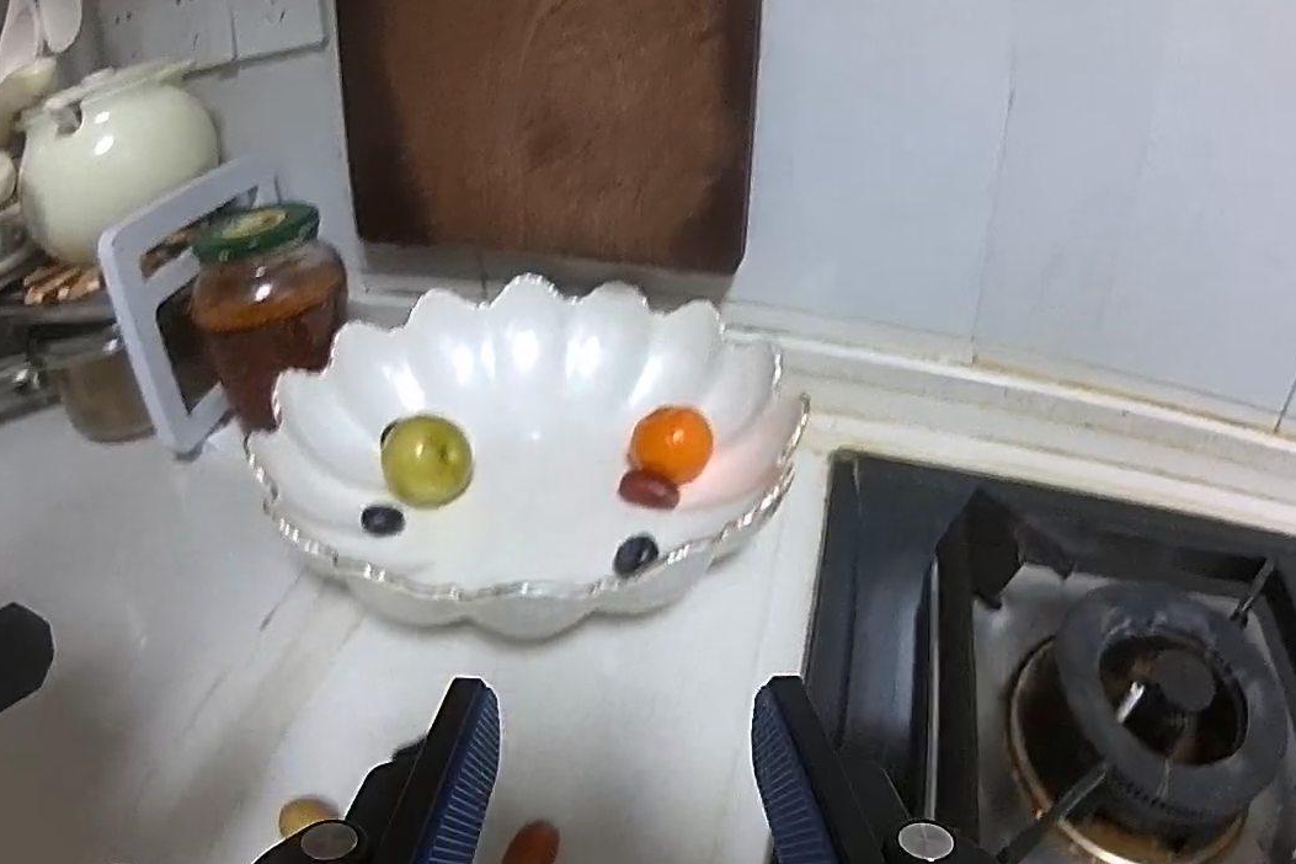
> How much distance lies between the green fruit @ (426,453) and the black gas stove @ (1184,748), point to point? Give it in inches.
14.7 inches
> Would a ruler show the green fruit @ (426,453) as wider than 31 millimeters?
yes
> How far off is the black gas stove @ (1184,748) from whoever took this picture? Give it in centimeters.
22.6 centimeters
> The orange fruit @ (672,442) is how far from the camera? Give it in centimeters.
39.4 centimeters
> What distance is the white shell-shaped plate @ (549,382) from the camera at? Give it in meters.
0.483 meters
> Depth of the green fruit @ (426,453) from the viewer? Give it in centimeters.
37.7 centimeters
